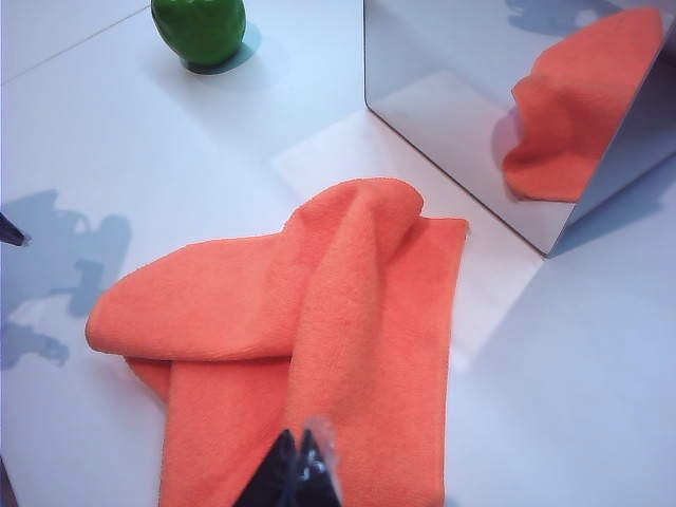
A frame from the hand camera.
the cloth at [320, 317] fingertip range: 6.4 in
